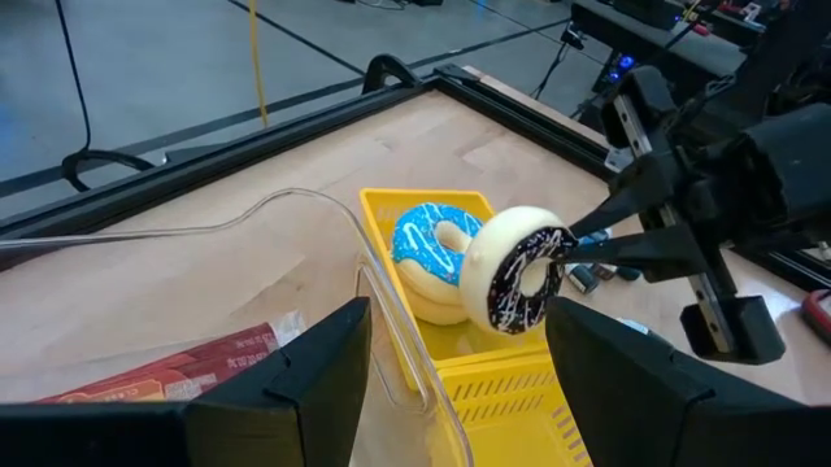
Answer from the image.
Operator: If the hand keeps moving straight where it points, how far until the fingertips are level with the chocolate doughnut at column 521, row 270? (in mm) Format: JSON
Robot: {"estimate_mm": 110}
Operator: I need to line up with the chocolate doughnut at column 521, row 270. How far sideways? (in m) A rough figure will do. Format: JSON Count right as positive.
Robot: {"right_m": 0.04}
